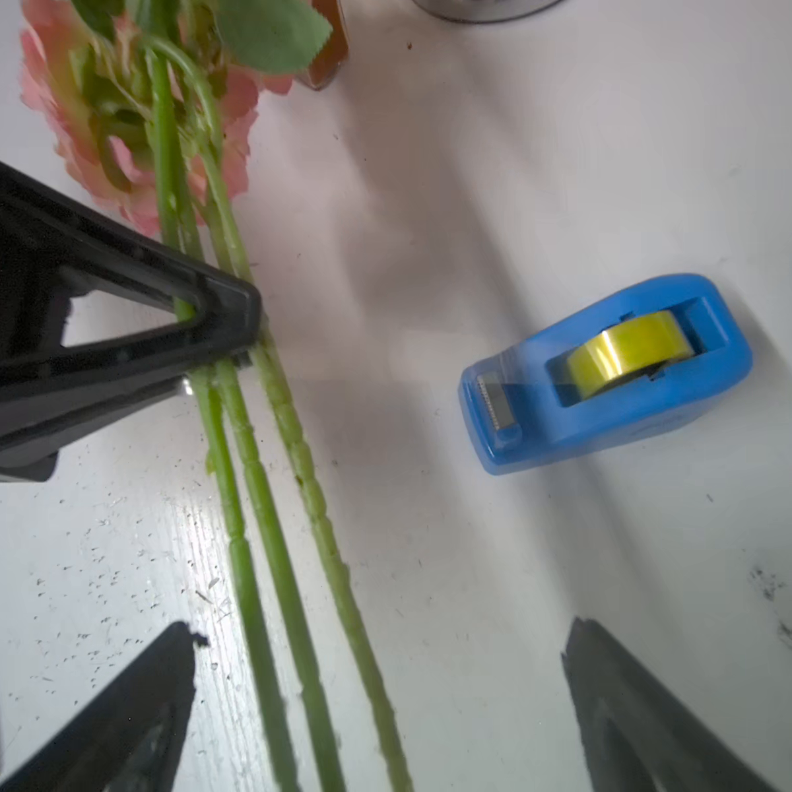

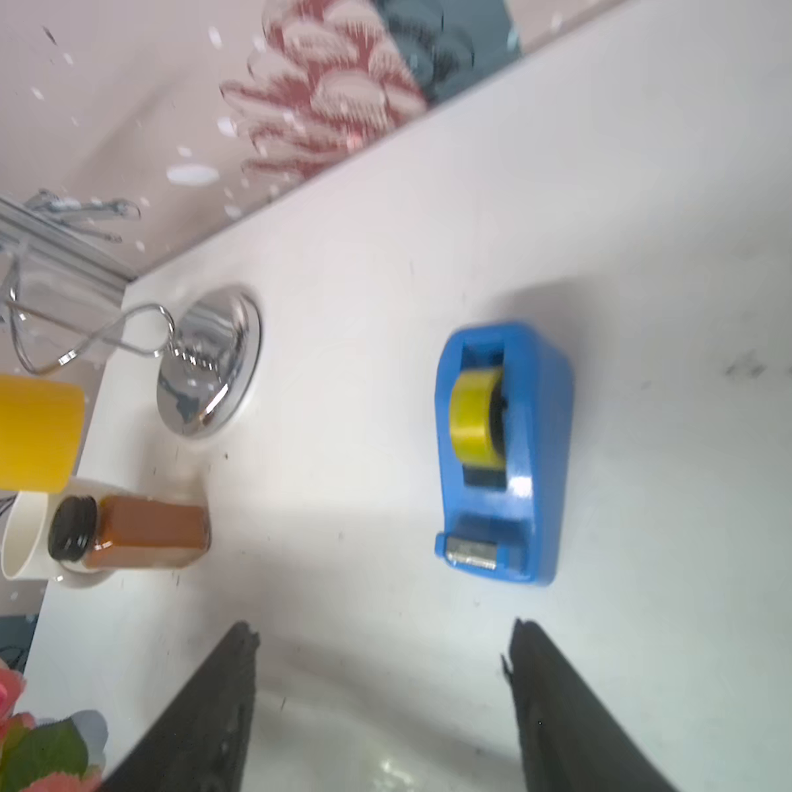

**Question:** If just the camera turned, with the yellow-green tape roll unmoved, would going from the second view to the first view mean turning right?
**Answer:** No.

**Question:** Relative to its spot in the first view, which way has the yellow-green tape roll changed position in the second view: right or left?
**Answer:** Left.

